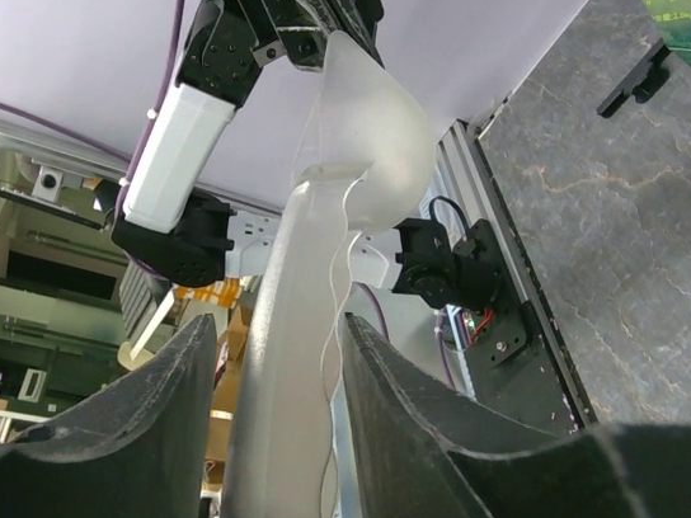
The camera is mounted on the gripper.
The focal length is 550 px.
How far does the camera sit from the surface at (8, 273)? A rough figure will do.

approx. 461 cm

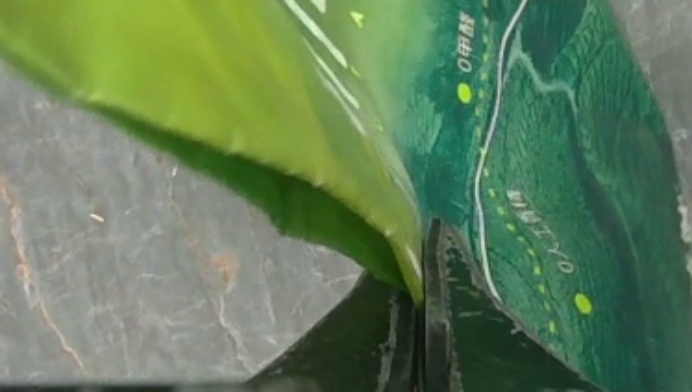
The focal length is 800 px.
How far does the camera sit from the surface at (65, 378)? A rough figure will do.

approx. 52 cm

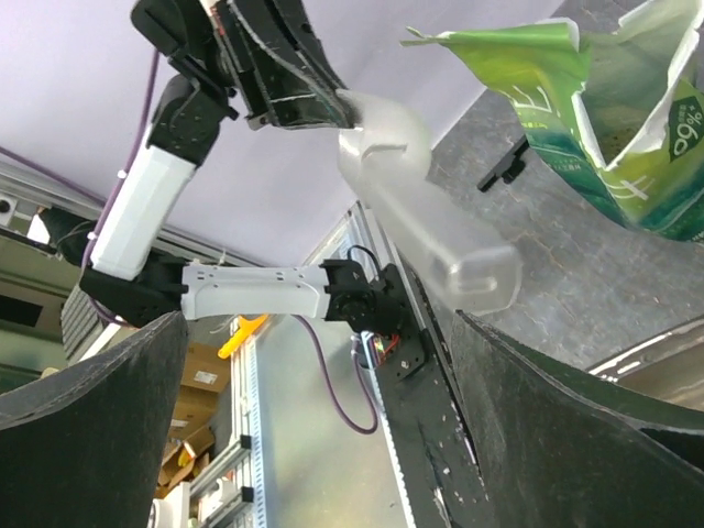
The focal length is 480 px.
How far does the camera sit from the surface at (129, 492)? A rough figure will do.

approx. 10 cm

